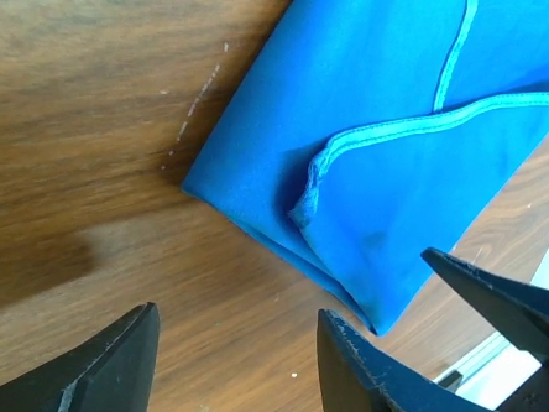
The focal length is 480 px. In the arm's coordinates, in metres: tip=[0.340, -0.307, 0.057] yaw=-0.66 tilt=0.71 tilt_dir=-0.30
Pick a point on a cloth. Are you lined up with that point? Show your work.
Cloth: at (423, 60)
Going straight down, the gripper lands at: (163, 250)
Offset right in the picture ≈ 0.126 m
Offset up in the picture ≈ 0.050 m
Picture right, in the arm's axes = (cos(yaw), sin(yaw)) = (cos(-0.66), sin(-0.66)) = (0.790, -0.613)
Picture up, in the arm's axes = (-sin(yaw), cos(yaw)) = (0.613, 0.790)
Move = offset right × picture right + offset up × picture up = 0.126 × (0.790, -0.613) + 0.050 × (0.613, 0.790) = (0.130, -0.038) m
Goal = tip + move = (0.340, -0.307) + (0.130, -0.038) = (0.470, -0.345) m
Distance to move = √(0.130² + (-0.038)²) = 0.135 m
Lined up (within 0.02 m)? 0.135 ≥ 0.02, so no
